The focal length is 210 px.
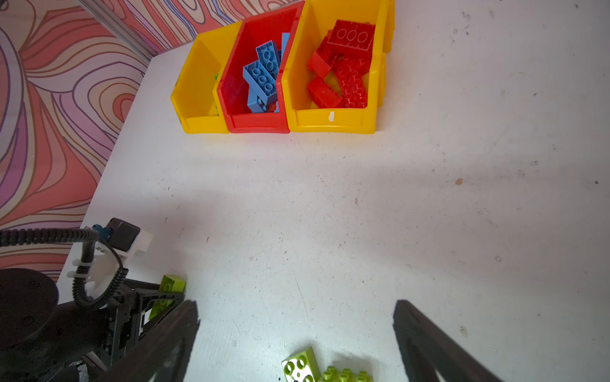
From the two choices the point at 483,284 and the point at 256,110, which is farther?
the point at 256,110

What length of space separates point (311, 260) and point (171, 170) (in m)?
0.359

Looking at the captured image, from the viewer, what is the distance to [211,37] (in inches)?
16.35

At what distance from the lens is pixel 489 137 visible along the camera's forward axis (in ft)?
0.765

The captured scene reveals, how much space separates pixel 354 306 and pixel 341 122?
0.677ft

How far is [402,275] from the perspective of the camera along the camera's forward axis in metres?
0.227

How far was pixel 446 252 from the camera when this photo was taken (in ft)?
0.714

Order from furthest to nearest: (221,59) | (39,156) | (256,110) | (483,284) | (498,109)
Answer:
(39,156), (221,59), (256,110), (498,109), (483,284)

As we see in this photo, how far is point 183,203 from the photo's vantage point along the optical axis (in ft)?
1.341

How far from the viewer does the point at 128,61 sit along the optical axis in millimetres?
688

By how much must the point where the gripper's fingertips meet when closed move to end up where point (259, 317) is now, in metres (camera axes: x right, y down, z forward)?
(-0.043, 0.105, 0.184)

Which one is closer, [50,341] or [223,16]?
[50,341]

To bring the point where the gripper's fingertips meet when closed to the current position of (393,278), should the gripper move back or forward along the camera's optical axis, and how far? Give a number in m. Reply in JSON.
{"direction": "forward", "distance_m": 0.135}

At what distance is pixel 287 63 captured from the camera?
0.286 metres

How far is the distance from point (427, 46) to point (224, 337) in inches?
18.44

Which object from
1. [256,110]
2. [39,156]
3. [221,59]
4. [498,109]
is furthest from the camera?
[39,156]

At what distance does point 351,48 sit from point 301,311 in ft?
1.075

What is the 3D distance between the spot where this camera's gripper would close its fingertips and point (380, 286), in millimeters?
175

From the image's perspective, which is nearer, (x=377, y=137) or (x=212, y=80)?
(x=377, y=137)

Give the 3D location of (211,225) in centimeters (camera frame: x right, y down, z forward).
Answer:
(-13.8, 5.7, 36.1)

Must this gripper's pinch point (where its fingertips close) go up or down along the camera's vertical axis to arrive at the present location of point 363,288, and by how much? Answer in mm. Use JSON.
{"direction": "down", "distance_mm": 53}

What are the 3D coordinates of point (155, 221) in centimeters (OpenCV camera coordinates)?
(-27.4, 5.9, 42.7)

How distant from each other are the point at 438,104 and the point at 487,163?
87 mm

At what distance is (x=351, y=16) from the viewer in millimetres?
313

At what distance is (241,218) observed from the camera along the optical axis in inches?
13.40

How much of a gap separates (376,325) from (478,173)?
7.31 inches

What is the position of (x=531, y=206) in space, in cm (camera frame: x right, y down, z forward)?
(22.5, 1.5, 20.2)
